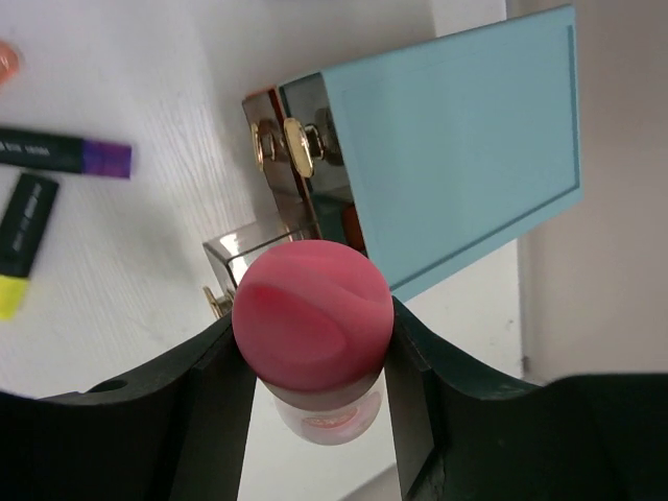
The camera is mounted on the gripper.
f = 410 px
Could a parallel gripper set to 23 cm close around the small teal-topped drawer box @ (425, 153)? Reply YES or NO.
YES

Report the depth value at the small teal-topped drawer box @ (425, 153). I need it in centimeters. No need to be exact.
28 cm

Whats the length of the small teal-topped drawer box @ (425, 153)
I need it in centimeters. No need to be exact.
26 cm

